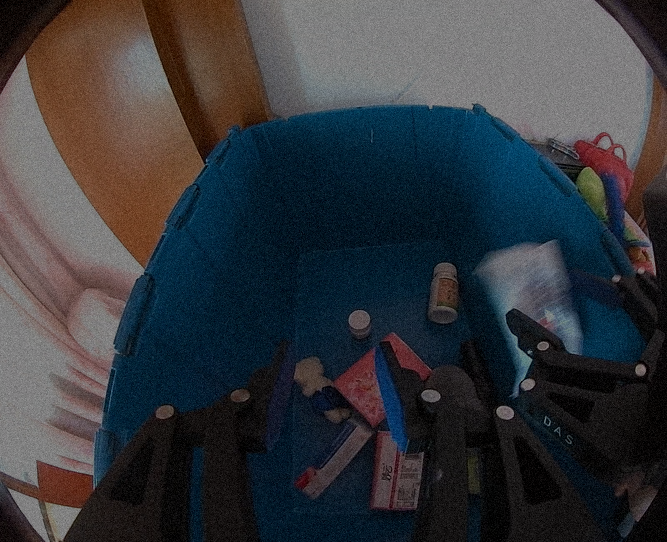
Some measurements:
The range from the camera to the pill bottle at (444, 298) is 15.6 inches.
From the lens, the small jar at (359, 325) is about 14.9 inches away.
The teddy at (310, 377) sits 14.4 inches from the camera.
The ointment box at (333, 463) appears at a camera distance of 11.6 inches.
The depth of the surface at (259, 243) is 13.9 inches.
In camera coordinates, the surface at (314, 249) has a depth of 21.4 inches.
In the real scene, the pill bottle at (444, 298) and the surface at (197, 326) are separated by 14.2 inches, point to point.
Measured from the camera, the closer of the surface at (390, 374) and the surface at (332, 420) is the surface at (390, 374).
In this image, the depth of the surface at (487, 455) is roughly 2.2 inches.
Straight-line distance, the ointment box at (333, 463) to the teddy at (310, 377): 5.3 inches.
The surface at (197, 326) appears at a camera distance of 7.9 inches.
